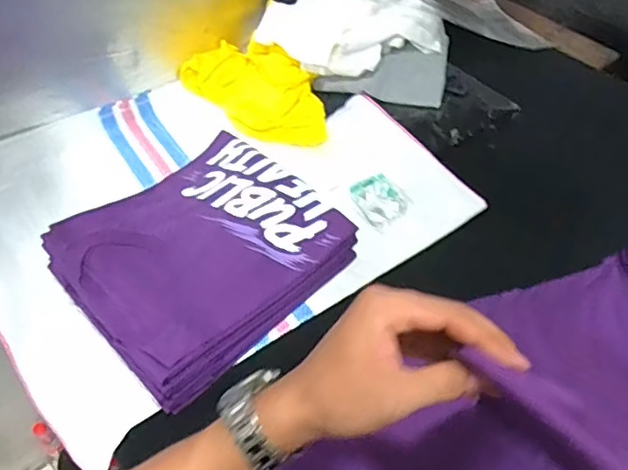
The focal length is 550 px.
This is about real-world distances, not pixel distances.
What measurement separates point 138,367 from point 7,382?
72.0cm

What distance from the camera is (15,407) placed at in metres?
1.23

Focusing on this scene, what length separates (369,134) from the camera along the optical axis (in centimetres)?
93.7

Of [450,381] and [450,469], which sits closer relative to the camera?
[450,381]

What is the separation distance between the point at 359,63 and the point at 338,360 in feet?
2.32

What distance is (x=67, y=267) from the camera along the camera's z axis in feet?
2.34

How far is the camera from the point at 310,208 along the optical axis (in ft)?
2.53

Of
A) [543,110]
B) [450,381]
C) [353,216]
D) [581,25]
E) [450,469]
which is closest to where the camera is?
[450,381]

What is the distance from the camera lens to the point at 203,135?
103.3 centimetres

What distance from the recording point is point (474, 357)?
0.32 metres

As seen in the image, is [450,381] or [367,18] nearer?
[450,381]

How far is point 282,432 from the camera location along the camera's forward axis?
32.3cm

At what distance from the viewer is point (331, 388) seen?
32.0 cm

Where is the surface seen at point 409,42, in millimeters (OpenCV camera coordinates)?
(171, -346, 993)

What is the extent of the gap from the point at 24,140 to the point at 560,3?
4.478 ft

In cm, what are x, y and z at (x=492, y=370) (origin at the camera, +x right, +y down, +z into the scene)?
(10.2, 7.7, 31.4)

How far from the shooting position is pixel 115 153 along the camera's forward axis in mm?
983

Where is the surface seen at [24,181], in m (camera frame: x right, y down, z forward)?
(-0.470, -0.086, 0.895)

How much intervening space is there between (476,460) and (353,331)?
0.36 metres

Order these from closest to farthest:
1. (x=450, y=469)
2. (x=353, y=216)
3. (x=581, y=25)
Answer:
(x=450, y=469) < (x=353, y=216) < (x=581, y=25)

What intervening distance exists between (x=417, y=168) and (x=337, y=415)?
0.63 metres

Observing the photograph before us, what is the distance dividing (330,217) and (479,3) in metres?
0.73
